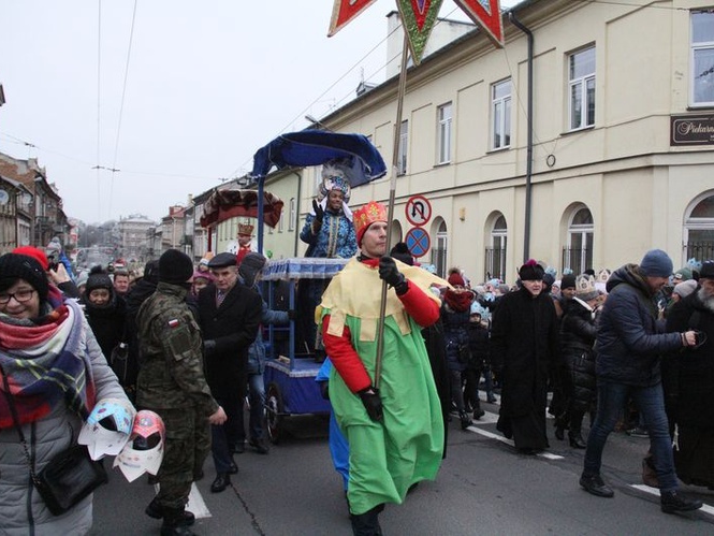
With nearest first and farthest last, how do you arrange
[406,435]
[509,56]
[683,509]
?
1. [406,435]
2. [683,509]
3. [509,56]

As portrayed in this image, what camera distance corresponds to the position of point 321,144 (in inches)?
296

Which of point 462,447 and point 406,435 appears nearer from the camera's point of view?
point 406,435

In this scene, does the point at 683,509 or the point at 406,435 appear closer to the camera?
the point at 406,435

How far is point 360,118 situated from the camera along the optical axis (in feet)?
88.1

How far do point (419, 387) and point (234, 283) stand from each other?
2.21 meters

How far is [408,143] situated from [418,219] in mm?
11939

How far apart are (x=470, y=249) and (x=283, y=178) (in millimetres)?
20862

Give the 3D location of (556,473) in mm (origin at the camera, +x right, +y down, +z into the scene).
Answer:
(1768, 1816, 5808)

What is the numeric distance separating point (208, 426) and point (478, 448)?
3.32 m

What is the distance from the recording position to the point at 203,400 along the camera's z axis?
408cm

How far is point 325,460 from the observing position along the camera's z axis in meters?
6.15

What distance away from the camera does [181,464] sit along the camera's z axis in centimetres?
419

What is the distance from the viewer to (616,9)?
44.6 feet

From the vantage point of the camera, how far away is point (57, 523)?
2.82 meters

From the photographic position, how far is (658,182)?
12682mm

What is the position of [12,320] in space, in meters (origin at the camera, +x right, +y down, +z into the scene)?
(-1.44, 0.22, 2.76)

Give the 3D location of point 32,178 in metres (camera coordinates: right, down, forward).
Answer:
(-29.47, -8.10, 60.08)

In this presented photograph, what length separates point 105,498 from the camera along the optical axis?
5.18 meters

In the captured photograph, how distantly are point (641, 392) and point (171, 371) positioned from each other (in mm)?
3403

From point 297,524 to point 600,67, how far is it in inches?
493

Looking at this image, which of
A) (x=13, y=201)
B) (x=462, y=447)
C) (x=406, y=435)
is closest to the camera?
(x=406, y=435)

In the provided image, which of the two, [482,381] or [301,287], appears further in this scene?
[482,381]
